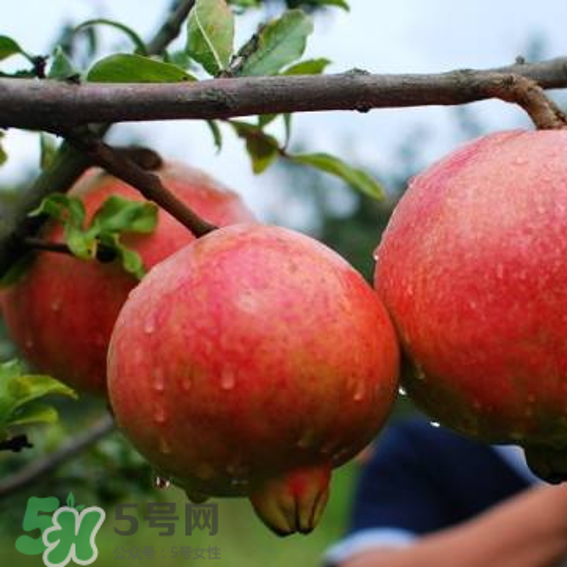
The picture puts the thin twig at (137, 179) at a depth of 56.4cm.
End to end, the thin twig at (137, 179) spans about 5.4cm.
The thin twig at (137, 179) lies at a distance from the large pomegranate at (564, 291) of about 14.6cm.
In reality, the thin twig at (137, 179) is 0.6cm wide.
